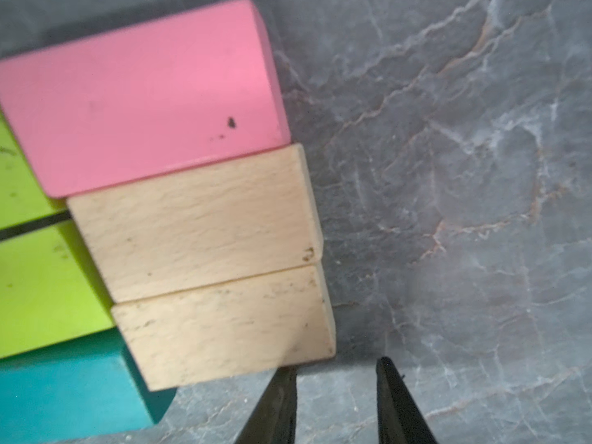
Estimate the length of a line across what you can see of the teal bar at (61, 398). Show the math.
True size ~ 3.0 cm
Opposite edges: (49, 346), (71, 438)
Size in pixels = sqrt((71 - 49)**2 + (438 - 346)**2) = 95 px
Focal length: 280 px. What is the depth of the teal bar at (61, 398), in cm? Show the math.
Depth = focal length * true size / size in pixels = 280 * 3.0 / 95 = 8.8 cm
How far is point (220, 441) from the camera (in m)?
0.112
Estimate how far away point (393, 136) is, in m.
0.079
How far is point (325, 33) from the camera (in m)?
0.071
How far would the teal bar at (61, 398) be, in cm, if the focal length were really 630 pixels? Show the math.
Depth = focal length * true size / size in pixels = 630 * 3.0 / 95 = 19.9 cm
